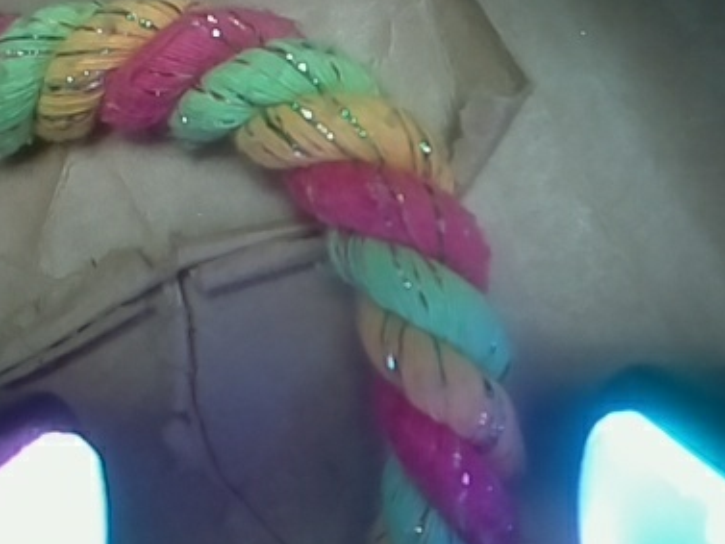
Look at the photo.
The point at (74, 400) and the point at (218, 441): distance? In millimeters, please.
The estimated distance from the point at (218, 441) to the point at (74, 400) is 21 mm.
the depth at the point at (74, 400)? In millimeters, please.
Measured from the camera, the point at (74, 400) is 86 mm away.
How far off is the point at (218, 441) from whoever took this picture? In millimeters, please.
The estimated depth of the point at (218, 441) from the camera is 86 mm.
What is the depth value of the point at (212, 74)? In millimeters, please.
From the viewpoint of this photo, the point at (212, 74) is 71 mm away.
Any idea how far the point at (385, 525) is from the point at (212, 74)? In millimeters, please.
From the point at (385, 525) to the point at (212, 74) it is 57 mm.
